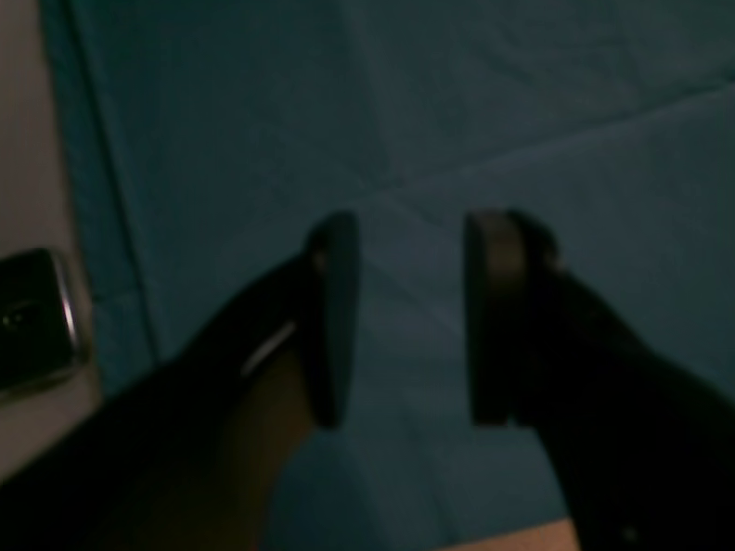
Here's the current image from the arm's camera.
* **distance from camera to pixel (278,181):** 27 cm
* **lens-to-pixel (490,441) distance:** 23 cm
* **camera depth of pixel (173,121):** 29 cm
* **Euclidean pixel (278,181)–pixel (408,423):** 14 cm
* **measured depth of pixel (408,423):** 24 cm
